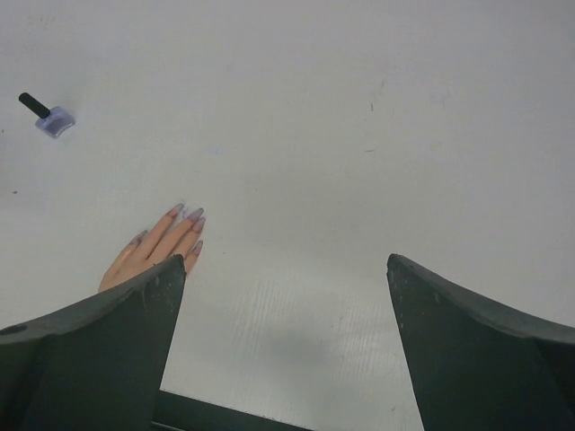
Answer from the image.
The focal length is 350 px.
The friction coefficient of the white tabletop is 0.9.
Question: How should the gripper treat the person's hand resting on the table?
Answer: Keep clear of it and wait until the hand has moved away before closing the gripper.

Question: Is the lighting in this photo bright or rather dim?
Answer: Rather dim

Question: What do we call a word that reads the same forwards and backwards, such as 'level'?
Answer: A palindrome

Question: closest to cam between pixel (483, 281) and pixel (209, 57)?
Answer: Pixel (483, 281) is closer.

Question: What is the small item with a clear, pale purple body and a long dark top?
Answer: Looks like a nail polish bottle

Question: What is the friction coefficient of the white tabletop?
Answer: The friction coefficient of the white tabletop is 0.9.

